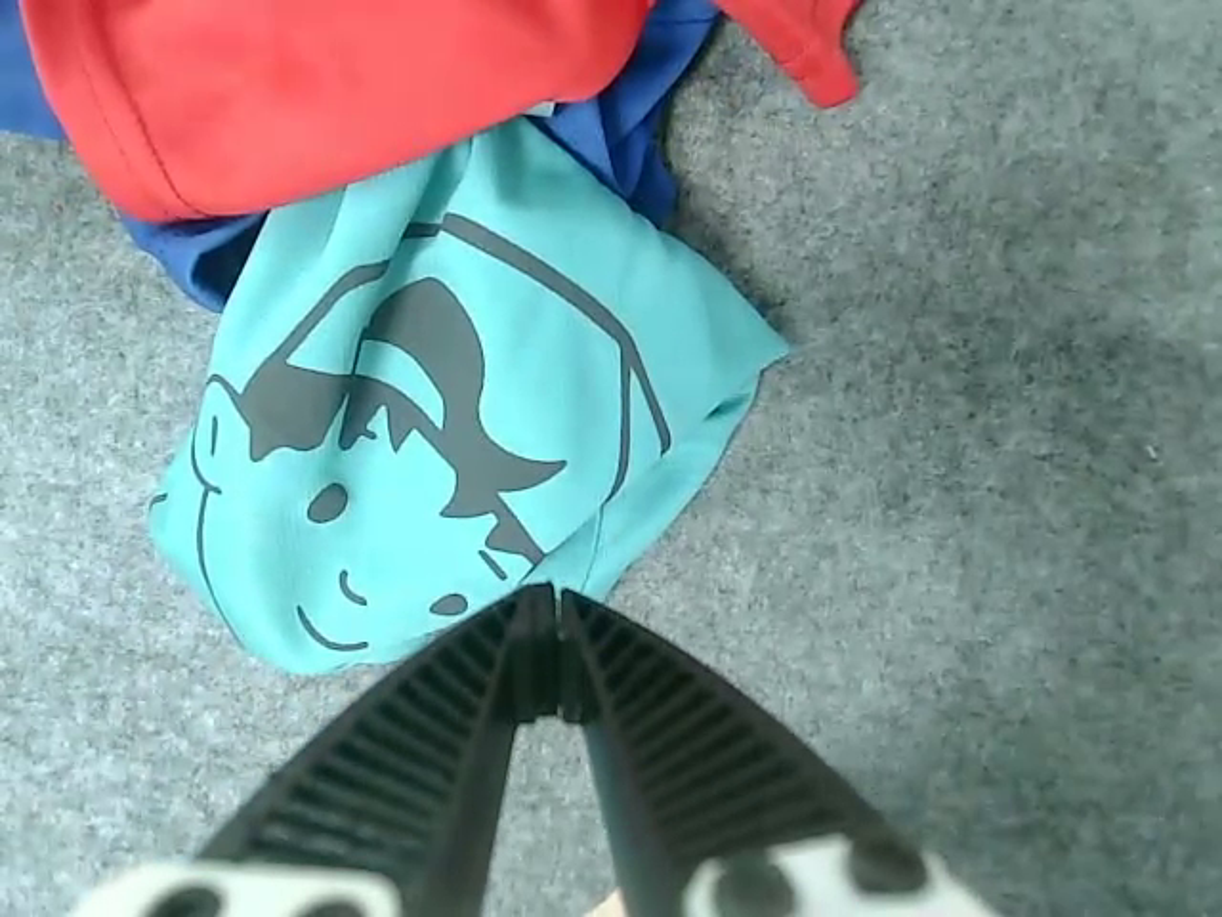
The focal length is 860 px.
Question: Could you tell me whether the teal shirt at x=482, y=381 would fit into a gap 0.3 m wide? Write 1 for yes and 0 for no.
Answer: 1

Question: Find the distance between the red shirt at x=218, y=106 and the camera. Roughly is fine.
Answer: 0.18 m

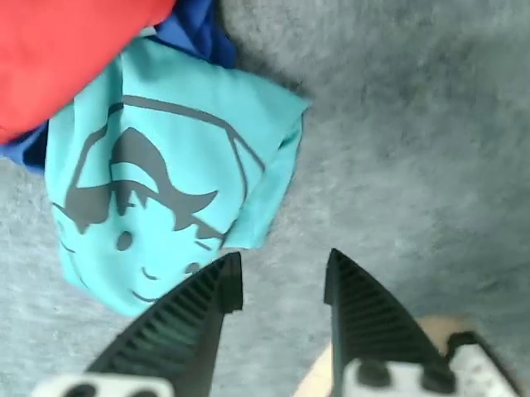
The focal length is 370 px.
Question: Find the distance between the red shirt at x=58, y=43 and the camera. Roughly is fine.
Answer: 0.16 m

